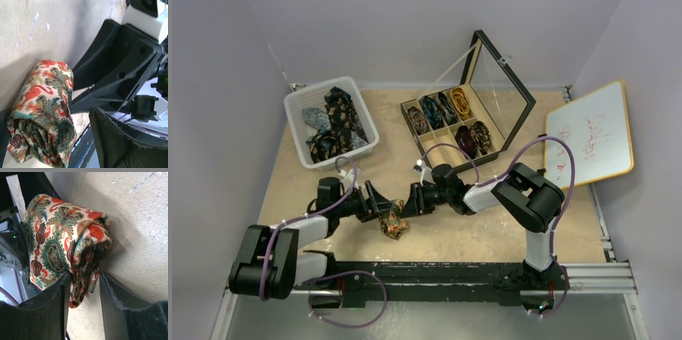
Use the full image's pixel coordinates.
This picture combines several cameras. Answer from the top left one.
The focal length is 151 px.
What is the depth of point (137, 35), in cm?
17.0
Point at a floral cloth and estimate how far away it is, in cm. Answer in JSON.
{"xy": [46, 105], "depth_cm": 12.7}
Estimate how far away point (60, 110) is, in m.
0.132
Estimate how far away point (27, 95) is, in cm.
13.0
